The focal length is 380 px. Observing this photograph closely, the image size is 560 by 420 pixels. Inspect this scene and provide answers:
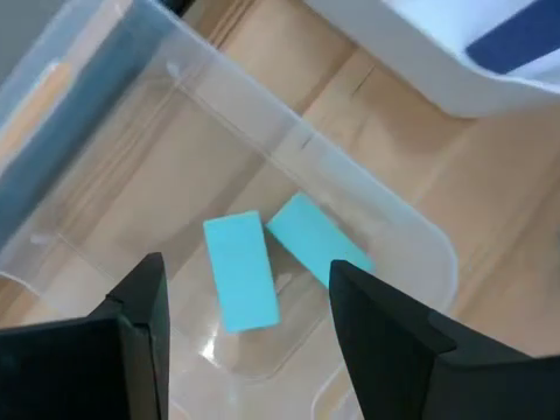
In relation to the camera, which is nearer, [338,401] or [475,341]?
[475,341]

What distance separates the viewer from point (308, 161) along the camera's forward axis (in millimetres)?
235

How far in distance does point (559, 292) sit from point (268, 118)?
8.25 inches

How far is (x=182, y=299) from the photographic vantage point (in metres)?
0.23

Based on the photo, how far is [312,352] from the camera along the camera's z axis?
0.24 m

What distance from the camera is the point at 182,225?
0.23m

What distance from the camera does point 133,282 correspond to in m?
0.08

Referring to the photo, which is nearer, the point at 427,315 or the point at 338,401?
the point at 427,315

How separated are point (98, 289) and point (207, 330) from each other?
0.07m

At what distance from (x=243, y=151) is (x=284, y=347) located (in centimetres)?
12.4

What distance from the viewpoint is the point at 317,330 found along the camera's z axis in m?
0.24

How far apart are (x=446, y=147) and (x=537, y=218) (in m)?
0.07

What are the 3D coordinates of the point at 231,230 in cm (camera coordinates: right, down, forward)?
(-2.6, 1.1, 19.8)

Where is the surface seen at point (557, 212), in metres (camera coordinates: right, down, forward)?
(0.170, 0.002, 0.246)

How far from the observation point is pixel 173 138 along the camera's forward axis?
228 millimetres

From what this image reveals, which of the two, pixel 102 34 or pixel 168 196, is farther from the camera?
pixel 168 196

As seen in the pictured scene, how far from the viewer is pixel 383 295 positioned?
82 millimetres

